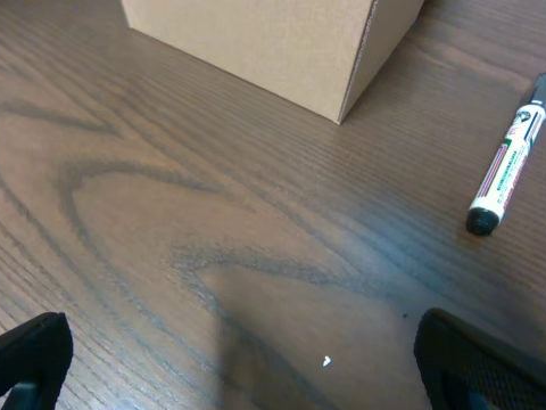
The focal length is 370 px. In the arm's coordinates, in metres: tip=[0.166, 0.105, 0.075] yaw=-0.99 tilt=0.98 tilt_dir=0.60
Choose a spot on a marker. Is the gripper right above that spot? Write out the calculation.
Marker: at (486, 214)
Where the gripper would land: (245, 378)
Offset right in the image ≈ 0.126 m
Offset up in the image ≈ 0.077 m
Image right, in the arm's axes = (cos(yaw), sin(yaw)) = (cos(-0.99), sin(-0.99)) = (0.549, -0.836)
Image up, in the arm's axes = (-sin(yaw), cos(yaw)) = (0.836, 0.549)
Move = offset right * image right + offset up * image up = 0.126 * (0.549, -0.836) + 0.077 * (0.836, 0.549) = (0.134, -0.063) m
Target = tip + move = (0.166, 0.105) + (0.134, -0.063) = (0.300, 0.042) m
Distance to move = sqrt(0.134^2 + (-0.063)^2) = 0.148 m
Lined up (within 0.02 m)? 0.148 >= 0.02, so no
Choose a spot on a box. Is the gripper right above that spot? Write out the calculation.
Box: at (306, 47)
Where the gripper would land: (245, 378)
Offset right in the image ≈ 0.036 m
Offset up in the image ≈ 0.166 m
Image right, in the arm's axes = (cos(yaw), sin(yaw)) = (cos(-0.99), sin(-0.99)) = (0.549, -0.836)
Image up, in the arm's axes = (-sin(yaw), cos(yaw)) = (0.836, 0.549)
Move = offset right * image right + offset up * image up = 0.036 * (0.549, -0.836) + 0.166 * (0.836, 0.549) = (0.159, 0.061) m
Target = tip + move = (0.166, 0.105) + (0.159, 0.061) = (0.325, 0.166) m
Distance to move = sqrt(0.159^2 + 0.061^2) = 0.170 m
Lined up (within 0.02 m)? 0.170 >= 0.02, so no
